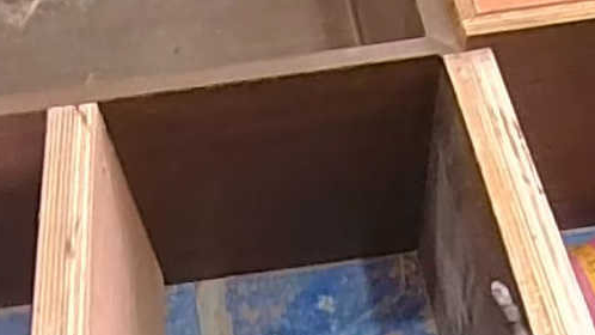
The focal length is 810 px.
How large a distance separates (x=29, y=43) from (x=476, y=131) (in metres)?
0.706

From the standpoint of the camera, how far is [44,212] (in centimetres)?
59.2

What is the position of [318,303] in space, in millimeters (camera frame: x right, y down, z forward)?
(23, 148, 889)

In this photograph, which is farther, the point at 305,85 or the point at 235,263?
the point at 235,263

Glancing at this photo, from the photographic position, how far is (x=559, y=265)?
551 mm

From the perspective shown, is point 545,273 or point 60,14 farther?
point 60,14

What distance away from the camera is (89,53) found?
1.083 metres

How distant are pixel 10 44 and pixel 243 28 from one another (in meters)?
0.318

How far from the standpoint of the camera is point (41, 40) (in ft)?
3.592

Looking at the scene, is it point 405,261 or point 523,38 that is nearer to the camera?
point 523,38

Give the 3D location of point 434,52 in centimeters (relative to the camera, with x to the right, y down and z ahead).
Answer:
(11.5, -9.7, 68.1)

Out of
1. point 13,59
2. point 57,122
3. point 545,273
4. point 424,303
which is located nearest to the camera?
point 545,273

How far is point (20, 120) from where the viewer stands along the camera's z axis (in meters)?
0.672

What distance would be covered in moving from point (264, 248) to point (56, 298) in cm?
36.8

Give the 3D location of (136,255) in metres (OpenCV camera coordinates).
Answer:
(-0.149, 0.082, 0.752)

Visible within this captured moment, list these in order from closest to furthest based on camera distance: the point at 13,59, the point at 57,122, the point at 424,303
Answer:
the point at 57,122 < the point at 424,303 < the point at 13,59

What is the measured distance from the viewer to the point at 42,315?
54.7 cm

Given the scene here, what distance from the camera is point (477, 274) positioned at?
66.2cm

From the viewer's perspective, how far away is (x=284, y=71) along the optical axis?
66.7 cm

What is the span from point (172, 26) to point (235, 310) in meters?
0.422

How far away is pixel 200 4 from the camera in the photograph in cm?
112.2

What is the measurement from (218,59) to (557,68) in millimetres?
526

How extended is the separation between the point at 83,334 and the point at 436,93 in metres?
0.352
